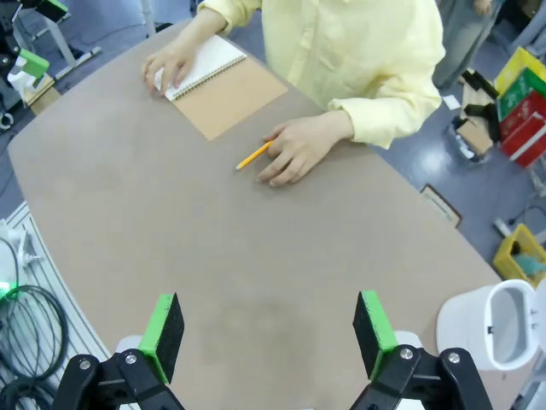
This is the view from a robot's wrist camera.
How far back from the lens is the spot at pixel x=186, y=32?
60.0 cm.
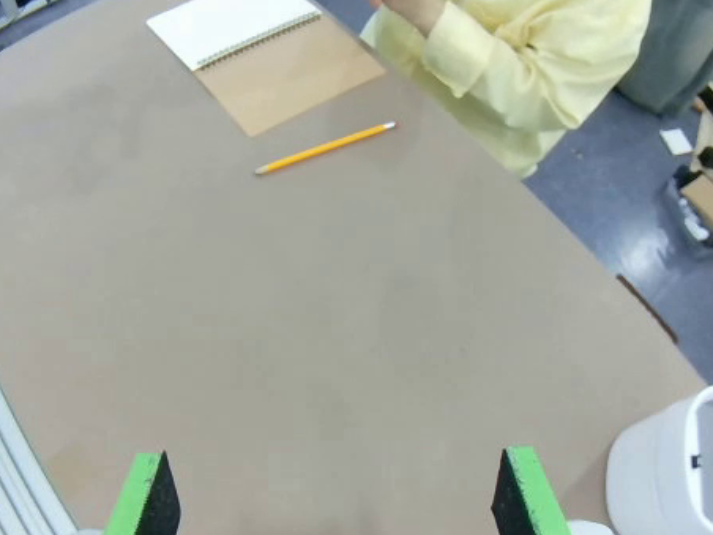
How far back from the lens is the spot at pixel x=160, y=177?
60.8 cm.
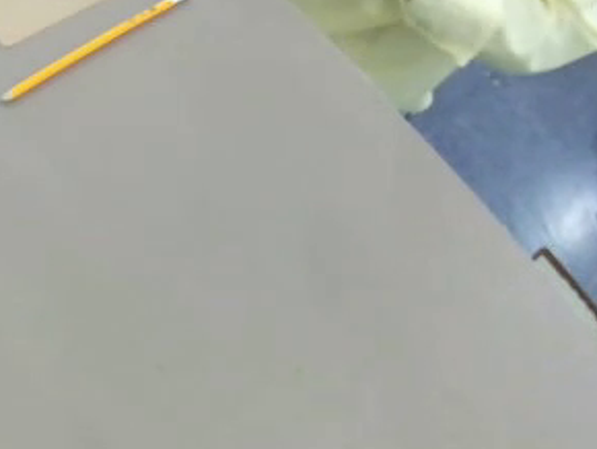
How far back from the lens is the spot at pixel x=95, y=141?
52.0 cm.
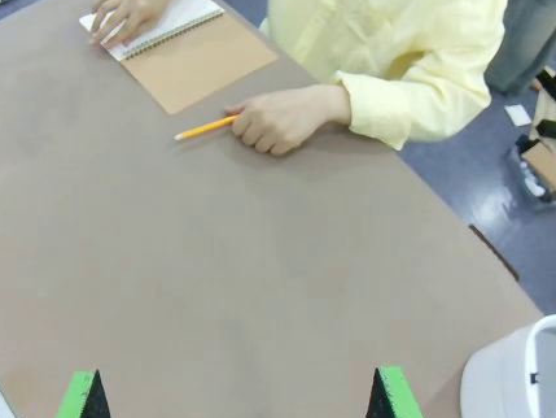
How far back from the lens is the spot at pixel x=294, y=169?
62.7 cm.
